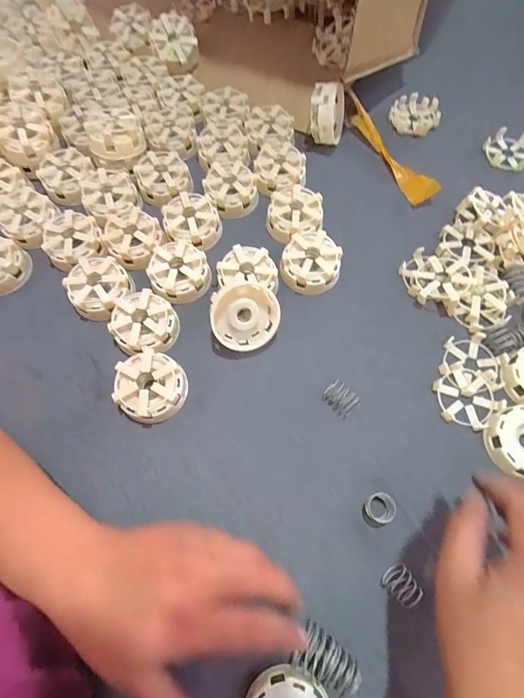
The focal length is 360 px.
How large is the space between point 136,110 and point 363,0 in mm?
294

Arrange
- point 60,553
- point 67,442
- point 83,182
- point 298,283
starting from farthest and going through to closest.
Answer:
point 83,182 > point 298,283 > point 67,442 > point 60,553

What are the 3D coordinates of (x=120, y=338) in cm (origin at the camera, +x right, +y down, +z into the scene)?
(-14.2, -1.1, 36.4)

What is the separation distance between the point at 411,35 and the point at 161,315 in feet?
1.581

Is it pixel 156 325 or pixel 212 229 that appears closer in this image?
pixel 156 325

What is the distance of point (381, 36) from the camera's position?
41.3 centimetres

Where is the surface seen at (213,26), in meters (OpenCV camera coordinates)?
(-0.074, -0.494, 0.552)

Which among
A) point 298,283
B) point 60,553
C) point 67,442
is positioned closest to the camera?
point 60,553

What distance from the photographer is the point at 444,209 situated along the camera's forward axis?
1.482 ft

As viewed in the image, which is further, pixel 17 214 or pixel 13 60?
pixel 13 60

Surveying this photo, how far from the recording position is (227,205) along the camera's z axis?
1.435 feet

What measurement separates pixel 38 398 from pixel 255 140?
1.319 feet

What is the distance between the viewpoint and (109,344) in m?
0.387

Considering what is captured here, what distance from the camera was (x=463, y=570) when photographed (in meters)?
0.208

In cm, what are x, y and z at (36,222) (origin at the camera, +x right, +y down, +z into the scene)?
(-25.8, -14.5, 41.4)

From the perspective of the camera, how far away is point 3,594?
22.7 centimetres

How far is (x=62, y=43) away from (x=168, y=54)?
157 millimetres

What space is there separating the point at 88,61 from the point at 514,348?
2.259 ft

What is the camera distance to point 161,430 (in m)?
0.350

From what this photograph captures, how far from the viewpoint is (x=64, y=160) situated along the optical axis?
45.1 centimetres

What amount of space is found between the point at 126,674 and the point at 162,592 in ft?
0.152

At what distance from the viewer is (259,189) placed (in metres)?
0.448
